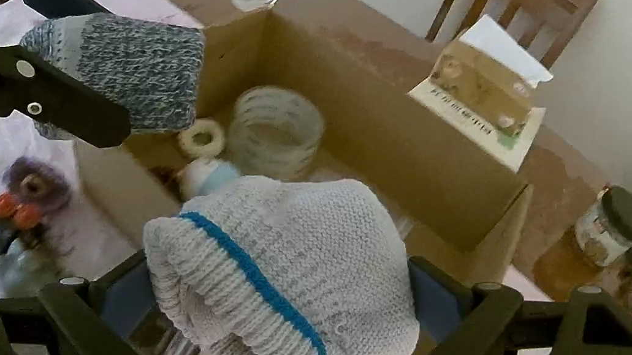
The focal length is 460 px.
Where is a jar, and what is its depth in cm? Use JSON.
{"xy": [616, 221], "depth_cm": 39.5}
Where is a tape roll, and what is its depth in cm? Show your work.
Pixel: (205, 141)
Endpoints: (177, 140), (225, 137)
Span in pixels = √((225 - 177)² + (140 - 137)²) = 48 px
Physical span ≈ 4.3 cm
Depth = focal length · physical span / span in pixels = 460 · 4.3 / 48 = 41.2 cm
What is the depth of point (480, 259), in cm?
33.4
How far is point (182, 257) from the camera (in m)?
0.112
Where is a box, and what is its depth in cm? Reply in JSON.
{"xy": [467, 71], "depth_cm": 52.0}
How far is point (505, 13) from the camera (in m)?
1.127
